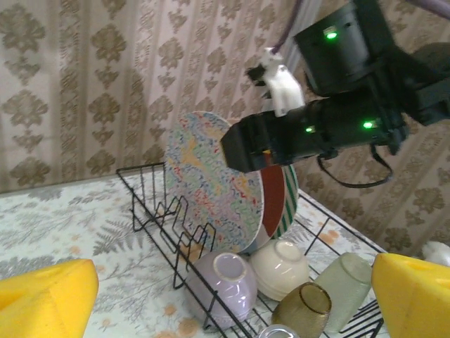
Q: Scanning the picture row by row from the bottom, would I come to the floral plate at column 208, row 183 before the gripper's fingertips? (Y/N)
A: N.
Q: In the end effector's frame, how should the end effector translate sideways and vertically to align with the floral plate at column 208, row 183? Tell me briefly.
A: Shift 3.8 centimetres to the left and 17.2 centimetres down.
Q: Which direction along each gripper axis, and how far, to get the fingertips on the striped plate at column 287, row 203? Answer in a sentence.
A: Move the gripper 10.2 centimetres to the right, 19.2 centimetres down and 33.7 centimetres forward.
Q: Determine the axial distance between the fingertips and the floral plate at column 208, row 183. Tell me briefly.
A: 37.5 centimetres forward.
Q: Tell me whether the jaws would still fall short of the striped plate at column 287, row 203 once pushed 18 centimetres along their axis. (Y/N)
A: Y
